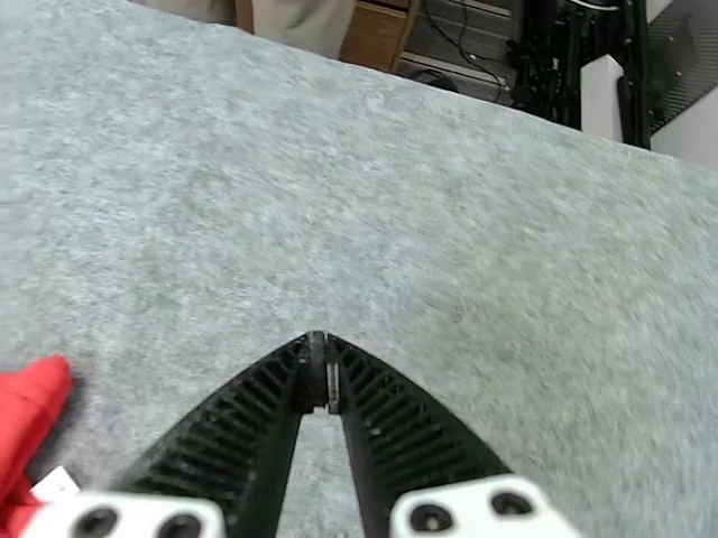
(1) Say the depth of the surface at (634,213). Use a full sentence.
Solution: The surface at (634,213) has a depth from the camera of 30.3 centimetres.
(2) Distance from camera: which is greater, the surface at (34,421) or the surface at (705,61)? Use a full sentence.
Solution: Between the surface at (705,61) and the surface at (34,421), the one that lies farther from the camera is the surface at (705,61).
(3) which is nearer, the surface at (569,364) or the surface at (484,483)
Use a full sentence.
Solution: Between the surface at (569,364) and the surface at (484,483), the one closer to the camera is the surface at (484,483).
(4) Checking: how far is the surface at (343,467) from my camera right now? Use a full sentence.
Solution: Seen from the camera, the surface at (343,467) lies at a depth of 24.1 centimetres.
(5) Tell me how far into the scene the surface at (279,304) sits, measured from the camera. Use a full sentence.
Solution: From the lens, the surface at (279,304) is about 26.7 centimetres away.
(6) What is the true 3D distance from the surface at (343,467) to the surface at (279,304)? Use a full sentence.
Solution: A straight line from the surface at (343,467) to the surface at (279,304) would be 8.6 centimetres long.
